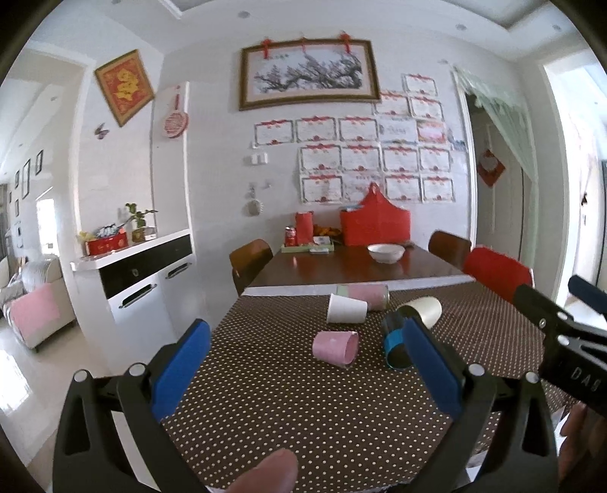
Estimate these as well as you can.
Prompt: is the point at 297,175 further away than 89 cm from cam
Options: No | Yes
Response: Yes

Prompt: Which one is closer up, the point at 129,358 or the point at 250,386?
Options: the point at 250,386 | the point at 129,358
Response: the point at 250,386

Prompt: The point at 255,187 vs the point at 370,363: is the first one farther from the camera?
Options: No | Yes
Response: Yes

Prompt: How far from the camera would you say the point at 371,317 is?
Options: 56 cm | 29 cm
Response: 56 cm

